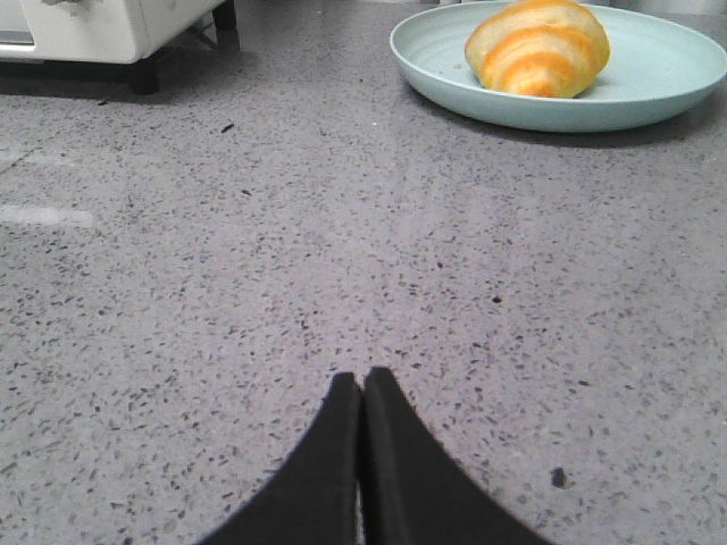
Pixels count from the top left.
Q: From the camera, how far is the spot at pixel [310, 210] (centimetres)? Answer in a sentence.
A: Measured from the camera, the spot at pixel [310, 210] is 25.2 cm away.
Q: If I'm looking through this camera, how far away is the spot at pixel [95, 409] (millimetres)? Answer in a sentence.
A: In camera coordinates, the spot at pixel [95, 409] has a depth of 165 mm.
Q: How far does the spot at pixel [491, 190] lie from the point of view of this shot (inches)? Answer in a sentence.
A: The spot at pixel [491, 190] lies at roughly 10.5 in from the camera.
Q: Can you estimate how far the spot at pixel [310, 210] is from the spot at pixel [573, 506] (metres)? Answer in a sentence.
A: distance from the spot at pixel [573, 506] to the spot at pixel [310, 210] is roughly 0.159 m
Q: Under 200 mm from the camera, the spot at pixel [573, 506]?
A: Yes
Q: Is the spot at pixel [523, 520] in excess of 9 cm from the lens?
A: Yes
